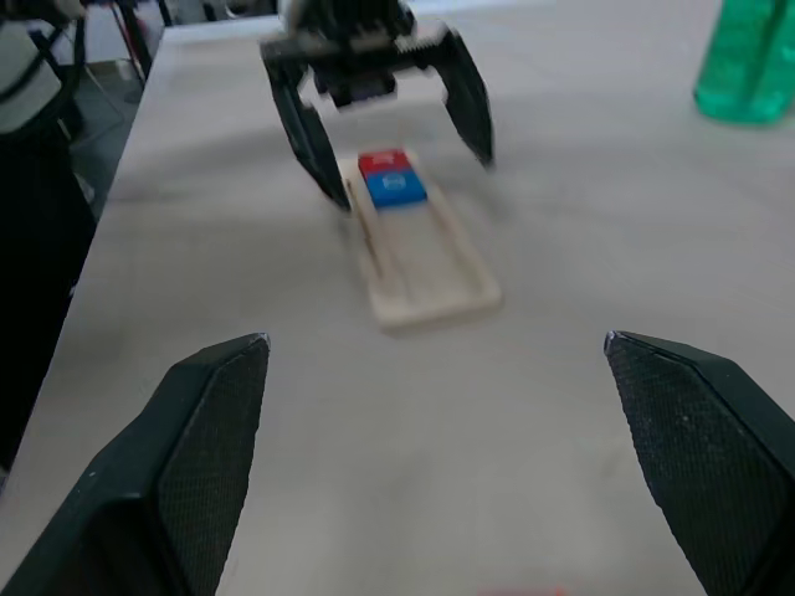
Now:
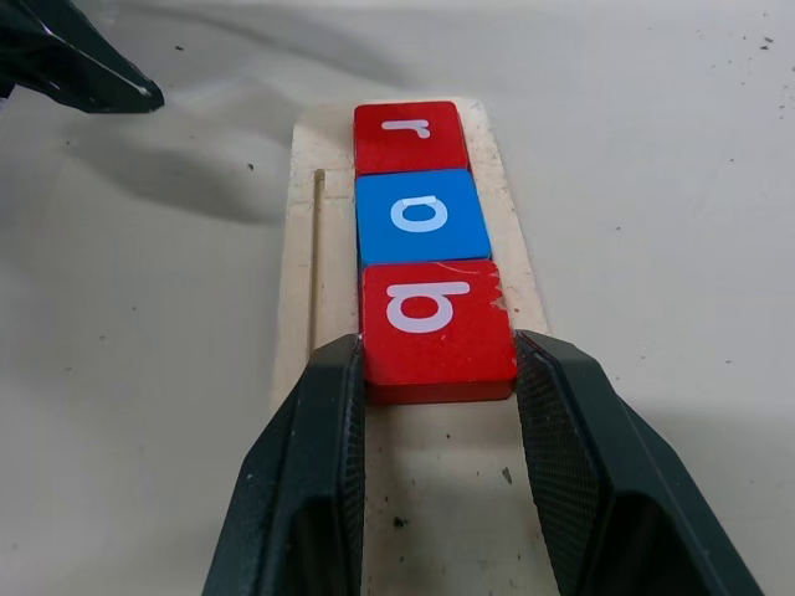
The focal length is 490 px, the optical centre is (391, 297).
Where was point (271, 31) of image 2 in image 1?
[249, 213]
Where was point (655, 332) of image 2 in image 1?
[504, 350]
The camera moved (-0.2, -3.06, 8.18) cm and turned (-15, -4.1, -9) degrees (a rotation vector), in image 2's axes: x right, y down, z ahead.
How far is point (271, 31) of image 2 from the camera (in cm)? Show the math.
Match in image 1: (249, 213)
Lens distortion: small
With the camera's turn undone = (249, 213) rotated by (15, 4.1, 9) degrees = (302, 54)
Parallax in x = 302 - 271 = 31 px
Pixels from centre = 302 - 391 = -89 px
Depth = (focal length × move right - pixels from centre × move ahead) / parallax = (490 × (-0.2) - (-89) × 8.18) / 31 = (-98 - (-728.02)) / 31 = 630.02 / 31 = 20.3 cm
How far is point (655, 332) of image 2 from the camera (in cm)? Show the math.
Match in image 1: (504, 350)
Lens distortion: small
With the camera's turn undone = (504, 350) rotated by (15, 4.1, 9) degrees = (542, 242)
Parallax in x = 542 - 655 = -113 px
Pixels from centre = 542 - 391 = 151 px
Depth = (focal length × move right - pixels from centre × move ahead) / parallax = (490 × (-0.2) - 151 × 8.18) / (-113) = (-98 - 1235.18) / (-113) = -1333.18 / (-113) = 11.8 cm
